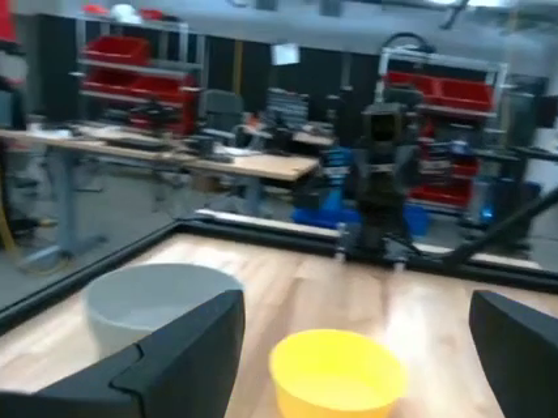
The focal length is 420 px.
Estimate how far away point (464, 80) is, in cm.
367.4
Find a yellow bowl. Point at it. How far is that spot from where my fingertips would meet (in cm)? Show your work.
Where the fingertips would meet: pixel (361, 312), depth ≈ 11.0 cm
Yellow bowl: pixel (337, 374), depth ≈ 41.9 cm
Ahead = object depth - fingertip depth = 41.9 - 11.0 = 30.9 cm
Right of the fingertips ≈ 0.5 cm
Down from the fingertips ≈ 11.5 cm
Total distance = √(ahead² + right² + down²) = √(30.9² + 0.5² + 11.5²) = 33.0 cm
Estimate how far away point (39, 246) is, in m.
2.78
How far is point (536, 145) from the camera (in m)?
3.66
